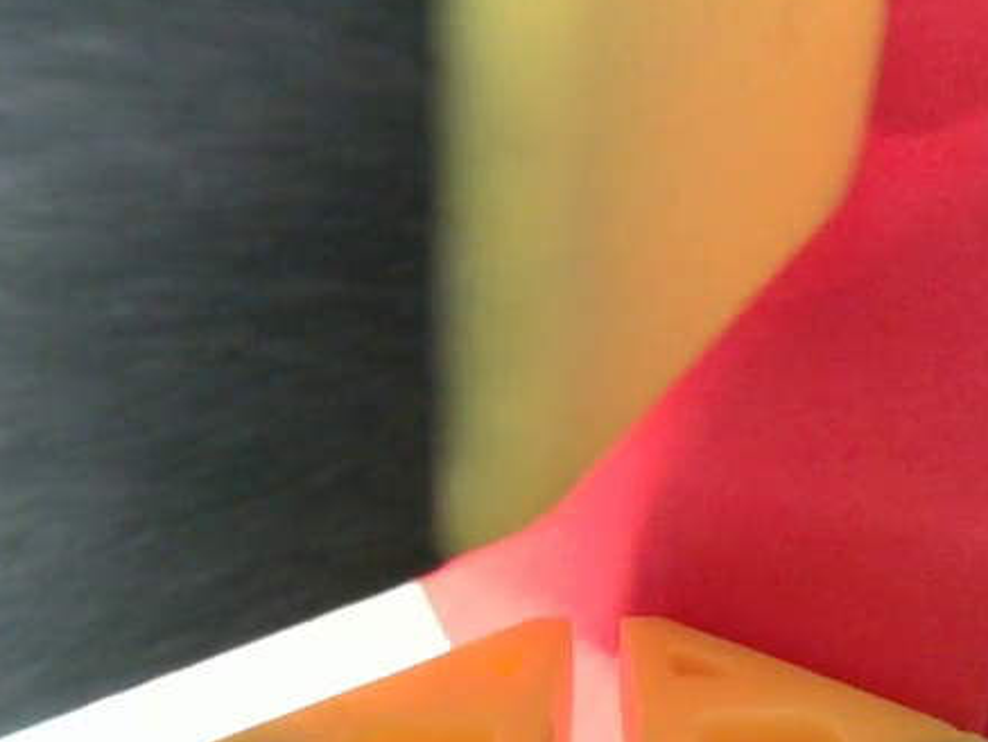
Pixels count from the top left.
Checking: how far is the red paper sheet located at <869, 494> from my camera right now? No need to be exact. 77 millimetres or so.
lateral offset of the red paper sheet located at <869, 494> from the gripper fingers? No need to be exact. For the red paper sheet located at <869, 494>: 23 millimetres right.
